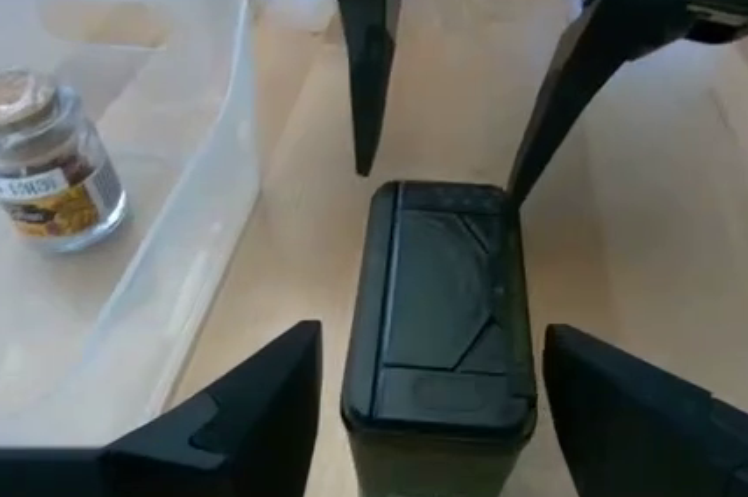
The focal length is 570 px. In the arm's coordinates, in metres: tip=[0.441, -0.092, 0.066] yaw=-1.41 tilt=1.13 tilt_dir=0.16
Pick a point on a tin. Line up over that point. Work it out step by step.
Tin: at (438, 328)
Going straight down, the gripper lands at: (420, 351)
Error right in the image ≈ 0.001 m
Error up in the image ≈ -0.004 m
Image right, in the arm's axes = (cos(yaw), sin(yaw)) = (cos(-1.41), sin(-1.41)) = (0.160, -0.987)
Image up, in the arm's axes = (-sin(yaw), cos(yaw)) = (0.987, 0.160)
Move = error right · image right + error up · image up = 0.001 · (0.160, -0.987) + (-0.004) · (0.987, 0.160) = (-0.004, -0.002) m
Goal = tip + move = (0.441, -0.092) + (-0.004, -0.002) = (0.437, -0.094) m
Distance to move = √((-0.004)² + (-0.002)²) = 0.004 m
Lined up to begin with (within 0.02 m)? 0.004 < 0.02, so yes
